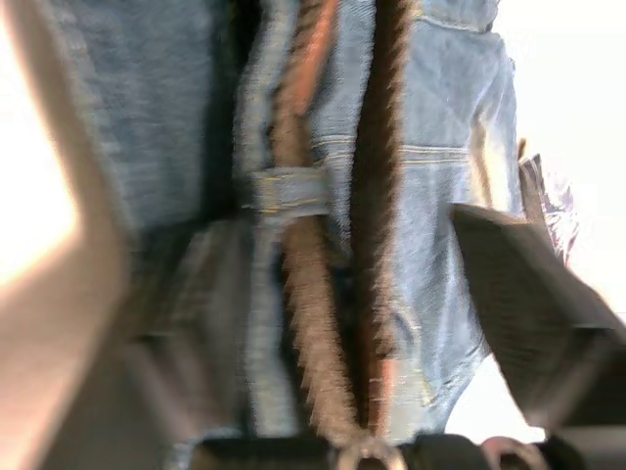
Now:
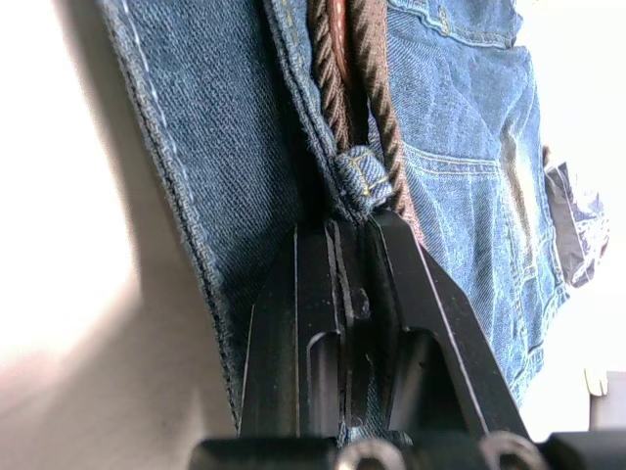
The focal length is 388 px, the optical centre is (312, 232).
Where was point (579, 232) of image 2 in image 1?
[549, 224]
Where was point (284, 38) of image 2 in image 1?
out of view
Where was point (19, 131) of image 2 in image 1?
out of view
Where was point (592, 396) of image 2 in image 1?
hidden
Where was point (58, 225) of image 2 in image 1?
out of view
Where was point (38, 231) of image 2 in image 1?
out of view
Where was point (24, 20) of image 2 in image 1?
out of view
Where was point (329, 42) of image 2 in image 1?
out of view
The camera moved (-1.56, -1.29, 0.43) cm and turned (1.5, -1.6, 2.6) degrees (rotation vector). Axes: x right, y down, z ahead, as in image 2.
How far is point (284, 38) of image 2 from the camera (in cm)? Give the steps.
Match in image 1: out of view, so can't triangulate
Estimated depth ≈ 8.7 cm
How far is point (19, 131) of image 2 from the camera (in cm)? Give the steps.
Match in image 1: out of view, so can't triangulate
Estimated depth ≈ 7.0 cm
